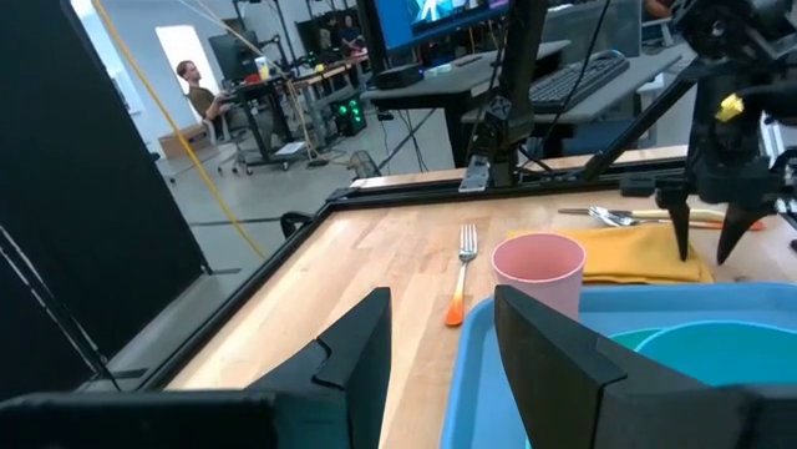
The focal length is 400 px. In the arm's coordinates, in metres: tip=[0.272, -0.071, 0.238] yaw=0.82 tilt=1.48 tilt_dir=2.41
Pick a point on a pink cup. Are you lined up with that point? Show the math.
Pink cup: at (538, 260)
Going straight down, the gripper lands: below the image
Error right in the image: about 0.102 m
Error up in the image: about 0.262 m
Image right, in the arm's axes = (cos(yaw), sin(yaw)) = (cos(0.82), sin(0.82)) = (0.682, 0.731)
Image up, in the arm's axes = (-sin(yaw), cos(yaw)) = (-0.731, 0.682)
Move = error right * image right + error up * image up = 0.102 * (0.682, 0.731) + 0.262 * (-0.731, 0.682) = (-0.122, 0.253) m
New position = tip + move = (0.272, -0.071) + (-0.122, 0.253) = (0.150, 0.182) m
Distance to move = sqrt((-0.122)^2 + 0.253^2) = 0.281 m
Lined up (within 0.02 m)? 0.281 >= 0.02, so no
